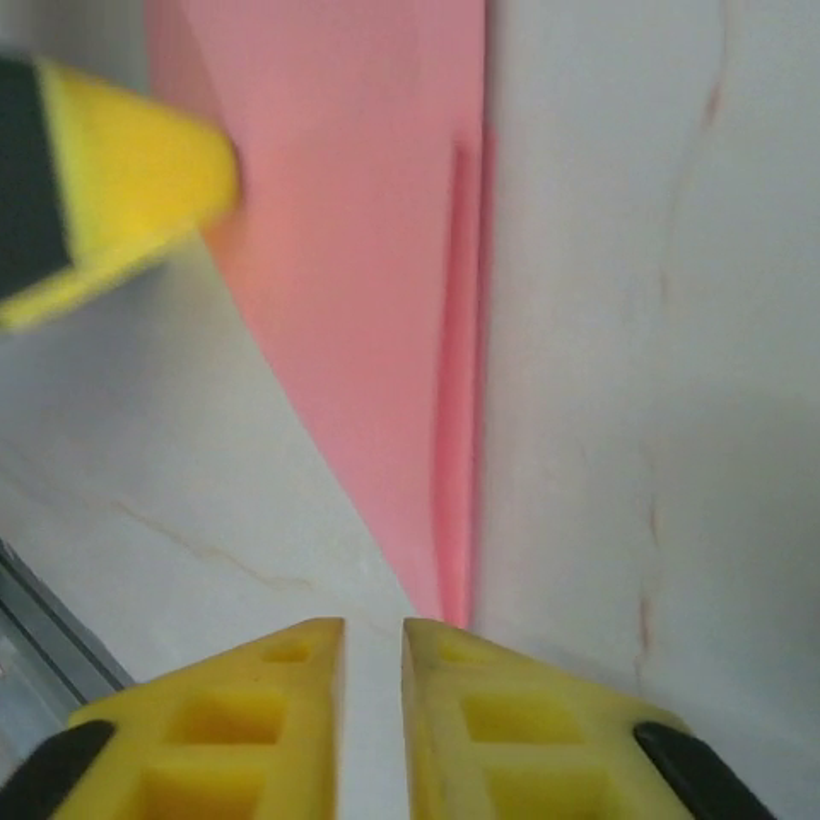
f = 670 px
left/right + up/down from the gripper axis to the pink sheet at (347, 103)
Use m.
It's 0.005 m to the left and 0.067 m up in the gripper's frame.
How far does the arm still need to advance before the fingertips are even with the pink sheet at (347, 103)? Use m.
0.066 m from the fingertips.
